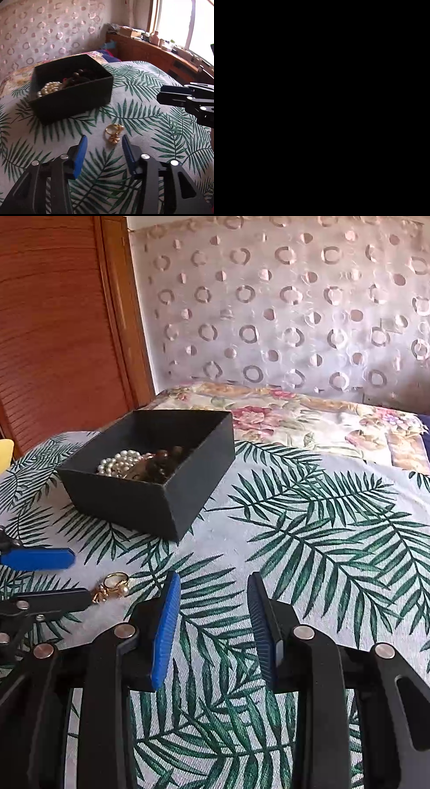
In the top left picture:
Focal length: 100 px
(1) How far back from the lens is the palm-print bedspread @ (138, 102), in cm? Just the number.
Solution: 19.7
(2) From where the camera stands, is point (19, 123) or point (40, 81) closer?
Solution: point (19, 123)
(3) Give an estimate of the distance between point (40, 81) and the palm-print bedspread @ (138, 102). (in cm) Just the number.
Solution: 21.7
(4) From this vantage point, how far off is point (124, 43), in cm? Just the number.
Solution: 148.6
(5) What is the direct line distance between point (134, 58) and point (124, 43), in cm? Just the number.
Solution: 32.6
